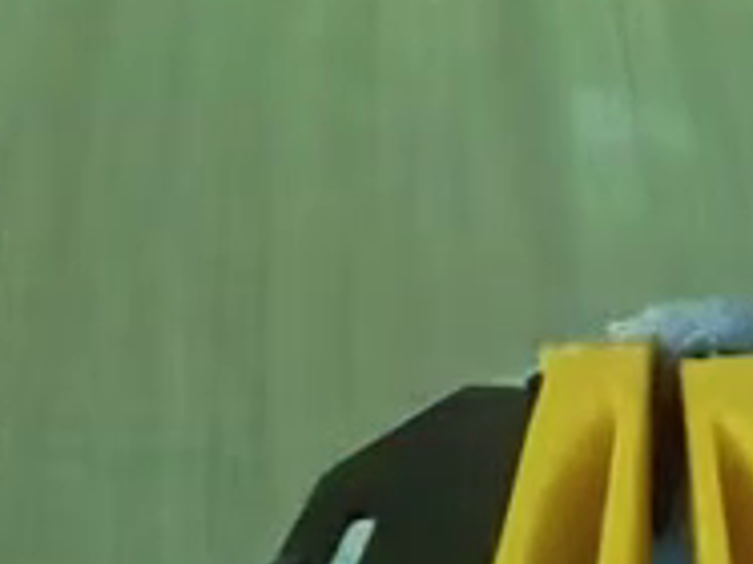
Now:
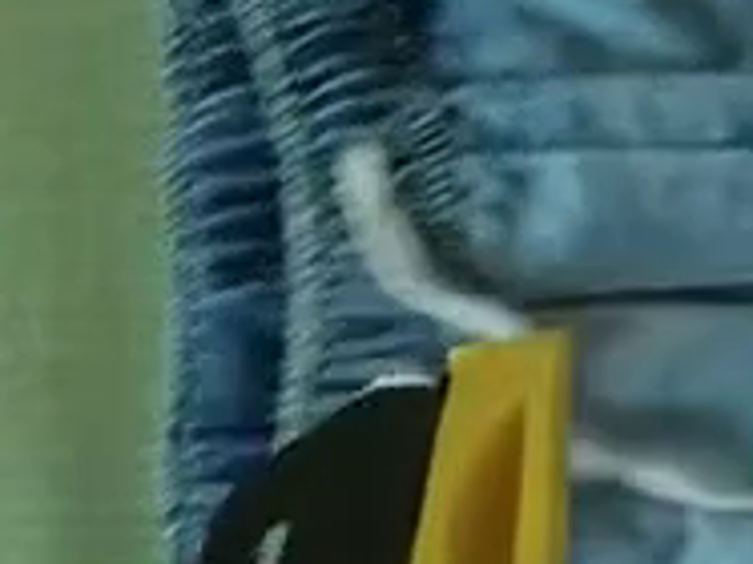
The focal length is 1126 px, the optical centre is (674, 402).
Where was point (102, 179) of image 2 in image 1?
out of view
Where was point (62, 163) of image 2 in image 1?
out of view
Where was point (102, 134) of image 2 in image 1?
out of view
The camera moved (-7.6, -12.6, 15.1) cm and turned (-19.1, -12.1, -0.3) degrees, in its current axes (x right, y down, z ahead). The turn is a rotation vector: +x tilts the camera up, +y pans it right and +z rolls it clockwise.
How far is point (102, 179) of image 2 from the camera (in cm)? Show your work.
In image 1: out of view, so can't triangulate
Depth ≈ 33.5 cm
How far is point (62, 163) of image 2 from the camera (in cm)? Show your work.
In image 1: out of view, so can't triangulate
Depth ≈ 33.3 cm
